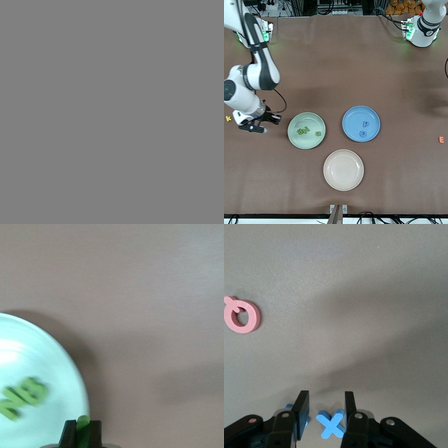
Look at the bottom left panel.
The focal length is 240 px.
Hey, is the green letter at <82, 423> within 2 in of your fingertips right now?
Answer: yes
